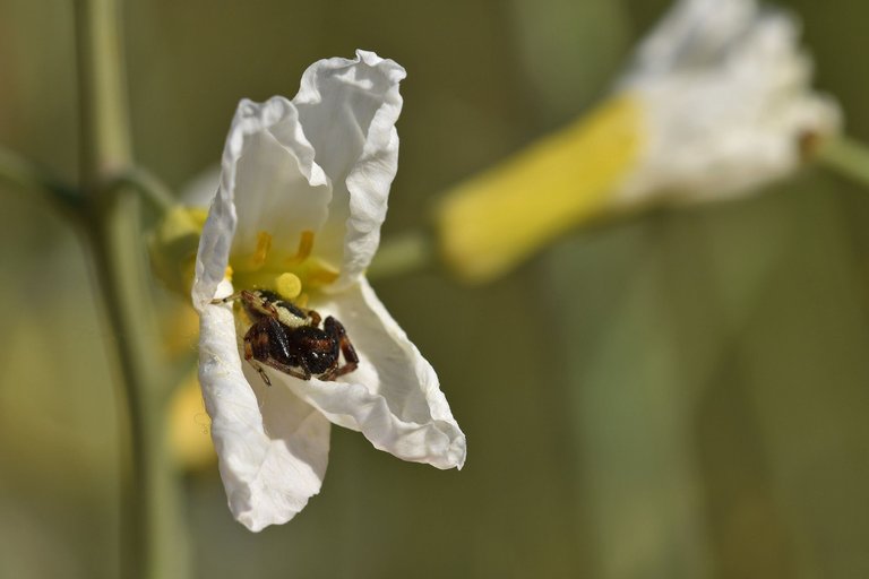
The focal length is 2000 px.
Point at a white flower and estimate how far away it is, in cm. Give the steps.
Pixel: (321, 265)
Opposite edges: (287, 519), (315, 65)
Size in pixels = √((315 − 287)² + (519 − 65)²) = 455 px
Real size ≈ 1.8 cm
Depth = focal length × real size ÷ size in pixels = 2000 × 1.8 ÷ 455 = 7.9 cm
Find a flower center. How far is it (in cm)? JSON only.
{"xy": [282, 269], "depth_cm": 8.7}
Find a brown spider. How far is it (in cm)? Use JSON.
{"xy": [292, 338], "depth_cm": 8.0}
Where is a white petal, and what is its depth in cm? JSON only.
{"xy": [258, 431], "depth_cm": 7.5}
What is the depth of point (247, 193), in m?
0.081
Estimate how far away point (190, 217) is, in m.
0.086
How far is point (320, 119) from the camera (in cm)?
8.1
